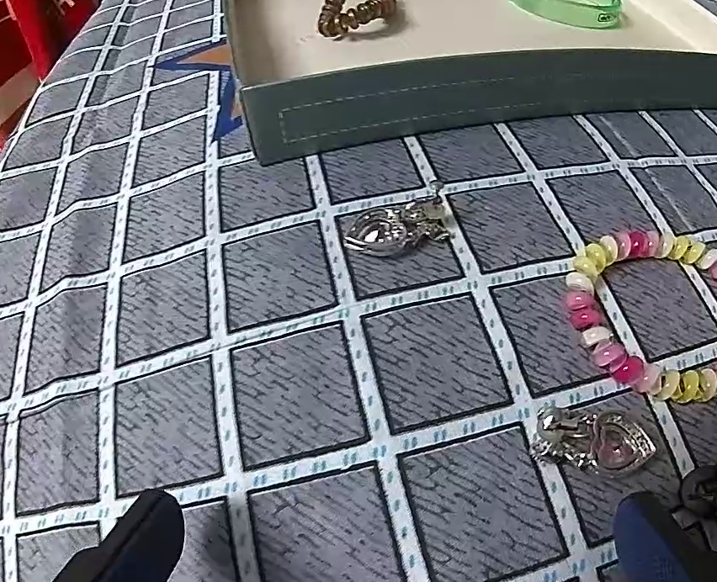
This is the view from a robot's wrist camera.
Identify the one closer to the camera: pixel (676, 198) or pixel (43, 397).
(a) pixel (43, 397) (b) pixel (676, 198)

(a)

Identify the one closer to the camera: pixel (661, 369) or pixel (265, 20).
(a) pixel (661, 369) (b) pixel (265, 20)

(a)

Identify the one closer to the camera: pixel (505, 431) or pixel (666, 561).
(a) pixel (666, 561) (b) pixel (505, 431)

(a)

